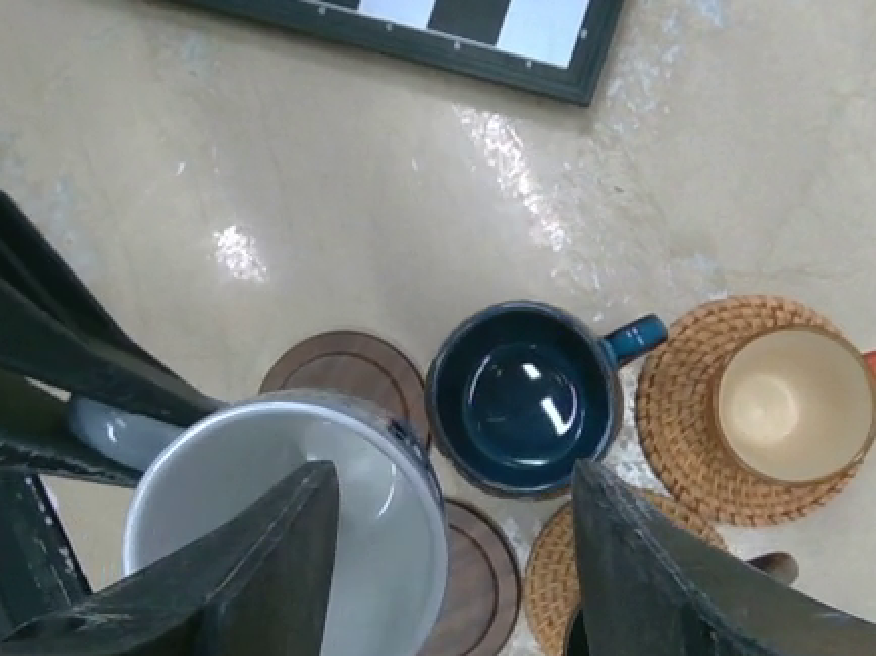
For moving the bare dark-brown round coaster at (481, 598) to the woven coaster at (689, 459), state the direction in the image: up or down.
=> Up
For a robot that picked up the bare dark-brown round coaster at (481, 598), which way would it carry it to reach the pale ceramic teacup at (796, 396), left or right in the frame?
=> Right
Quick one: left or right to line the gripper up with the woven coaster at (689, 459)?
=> Right
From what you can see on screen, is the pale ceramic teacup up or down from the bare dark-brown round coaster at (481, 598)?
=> Up
